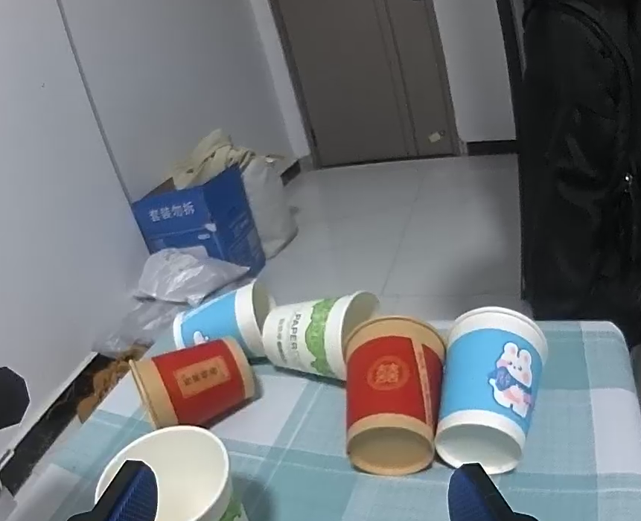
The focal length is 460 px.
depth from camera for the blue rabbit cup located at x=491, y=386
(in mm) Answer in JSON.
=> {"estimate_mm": 229}
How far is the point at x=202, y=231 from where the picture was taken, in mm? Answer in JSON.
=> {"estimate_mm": 1346}
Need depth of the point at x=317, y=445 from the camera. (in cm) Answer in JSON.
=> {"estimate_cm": 29.2}
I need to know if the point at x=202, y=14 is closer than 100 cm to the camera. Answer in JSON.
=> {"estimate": false}
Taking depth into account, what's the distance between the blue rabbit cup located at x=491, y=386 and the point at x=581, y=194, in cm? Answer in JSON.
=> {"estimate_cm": 25.8}
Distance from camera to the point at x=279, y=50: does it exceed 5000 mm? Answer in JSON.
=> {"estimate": false}
